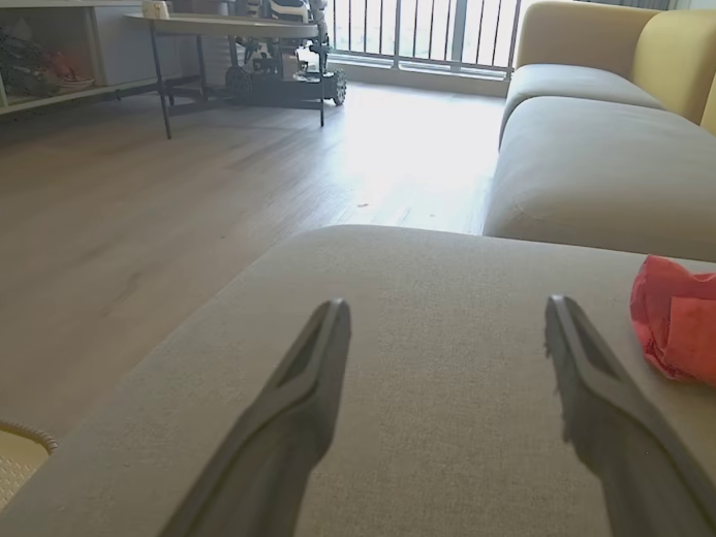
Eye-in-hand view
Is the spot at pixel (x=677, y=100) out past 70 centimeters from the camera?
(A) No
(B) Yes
(B)

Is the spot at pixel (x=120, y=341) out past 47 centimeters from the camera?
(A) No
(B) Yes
(B)

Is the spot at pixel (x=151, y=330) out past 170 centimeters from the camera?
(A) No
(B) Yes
(A)

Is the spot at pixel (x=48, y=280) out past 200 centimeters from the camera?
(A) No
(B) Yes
(A)

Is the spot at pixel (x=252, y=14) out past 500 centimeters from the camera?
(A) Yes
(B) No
(B)

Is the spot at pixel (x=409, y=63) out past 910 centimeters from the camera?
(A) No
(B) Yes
(A)

